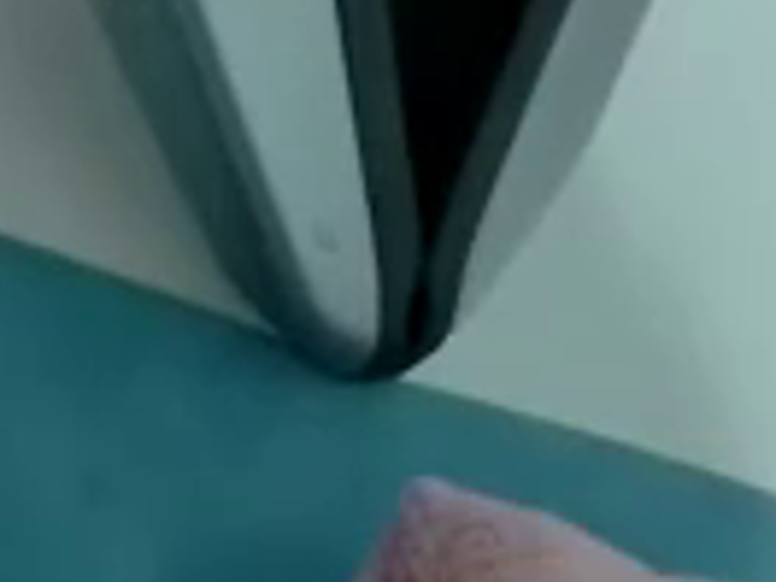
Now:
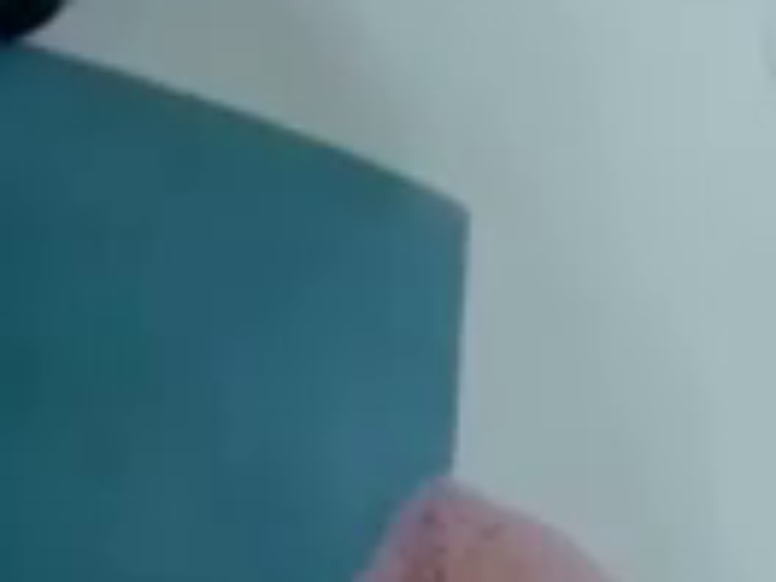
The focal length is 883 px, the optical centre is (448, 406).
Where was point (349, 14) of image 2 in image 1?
[676, 295]
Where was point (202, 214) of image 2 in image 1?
hidden
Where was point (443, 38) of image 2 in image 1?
[760, 309]
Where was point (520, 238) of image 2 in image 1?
out of view
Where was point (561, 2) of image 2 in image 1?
out of view
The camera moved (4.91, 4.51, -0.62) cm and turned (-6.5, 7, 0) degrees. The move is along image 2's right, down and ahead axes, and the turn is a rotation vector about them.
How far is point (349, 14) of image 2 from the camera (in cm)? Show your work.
Match in image 1: (676, 295)
Lens distortion: too large to triangulate
Depth ≈ 19.4 cm
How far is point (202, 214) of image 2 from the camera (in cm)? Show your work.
Match in image 1: hidden, so can't triangulate
Depth ≈ 15.0 cm
